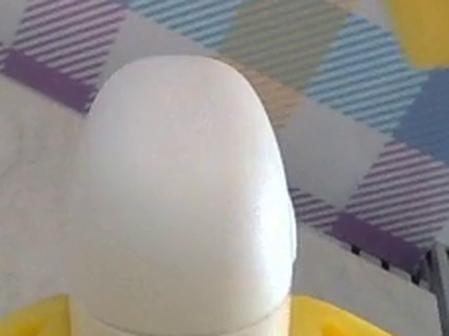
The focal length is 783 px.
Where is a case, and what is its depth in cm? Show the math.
Location: (174, 238)
Edges: (73, 291), (289, 296)
Apparent span = √((289 − 73)² + (296 − 291)²) = 216 px
Actual span ≈ 1.9 cm
Depth = focal length × actual span ÷ apparent span = 783 × 1.9 ÷ 216 = 6.9 cm
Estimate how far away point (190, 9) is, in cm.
69.7
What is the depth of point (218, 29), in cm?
69.9
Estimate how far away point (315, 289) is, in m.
0.59
